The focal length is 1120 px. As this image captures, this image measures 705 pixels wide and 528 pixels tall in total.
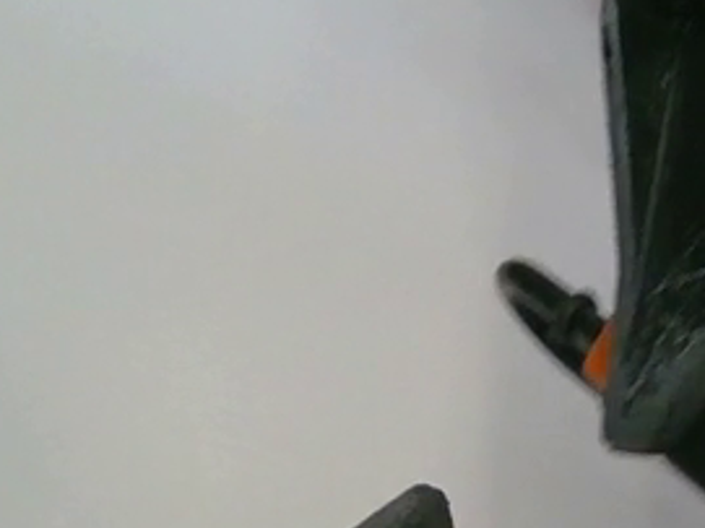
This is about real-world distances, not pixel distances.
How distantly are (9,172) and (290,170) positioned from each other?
8.0 cm

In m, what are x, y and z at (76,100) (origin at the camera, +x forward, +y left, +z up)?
(0.327, 0.069, 0.042)

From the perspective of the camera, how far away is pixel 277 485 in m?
0.30

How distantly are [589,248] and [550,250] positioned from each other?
22 millimetres

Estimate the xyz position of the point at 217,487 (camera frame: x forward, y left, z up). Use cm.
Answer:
(28.8, 3.2, -5.5)

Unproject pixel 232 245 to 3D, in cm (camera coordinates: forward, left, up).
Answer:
(32.8, 3.0, 0.4)

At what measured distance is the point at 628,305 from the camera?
17.0 centimetres

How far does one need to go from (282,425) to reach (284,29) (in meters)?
0.14

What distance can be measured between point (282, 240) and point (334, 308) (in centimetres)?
2.4

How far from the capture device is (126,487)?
0.905ft

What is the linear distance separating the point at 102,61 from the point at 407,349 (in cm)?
11.3

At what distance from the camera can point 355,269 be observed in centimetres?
34.8

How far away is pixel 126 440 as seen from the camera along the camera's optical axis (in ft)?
0.93

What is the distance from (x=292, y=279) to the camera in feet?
1.09

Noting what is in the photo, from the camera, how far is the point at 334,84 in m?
0.38

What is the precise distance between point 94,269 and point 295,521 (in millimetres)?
79

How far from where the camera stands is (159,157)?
0.33 m

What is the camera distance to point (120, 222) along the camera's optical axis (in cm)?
31.4
